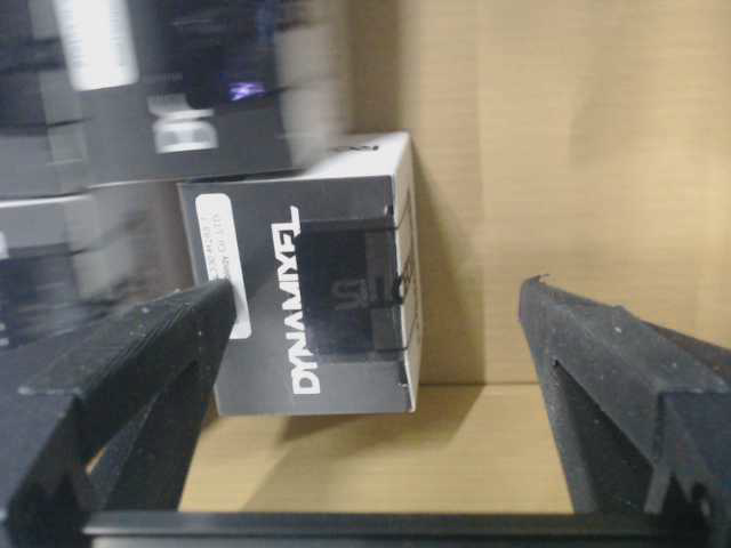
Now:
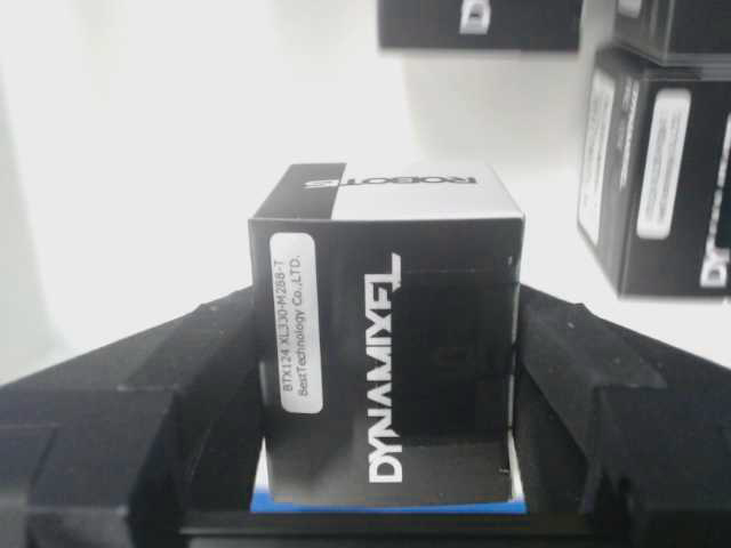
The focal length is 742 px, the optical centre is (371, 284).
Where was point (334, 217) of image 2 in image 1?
moved
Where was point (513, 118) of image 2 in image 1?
out of view
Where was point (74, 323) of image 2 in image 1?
out of view
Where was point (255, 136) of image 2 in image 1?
out of view
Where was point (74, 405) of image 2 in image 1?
on the gripper
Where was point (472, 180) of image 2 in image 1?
moved
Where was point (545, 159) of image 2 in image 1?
out of view
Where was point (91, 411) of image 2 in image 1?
on the gripper
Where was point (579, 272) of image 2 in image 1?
out of view
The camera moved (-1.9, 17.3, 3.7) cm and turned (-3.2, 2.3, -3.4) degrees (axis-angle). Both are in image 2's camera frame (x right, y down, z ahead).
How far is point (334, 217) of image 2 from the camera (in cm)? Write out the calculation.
Match in image 1: it moved, so can't triangulate
Depth ≈ 11.9 cm
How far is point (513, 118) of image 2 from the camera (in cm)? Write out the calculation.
Match in image 1: out of view, so can't triangulate
Depth ≈ 23.2 cm
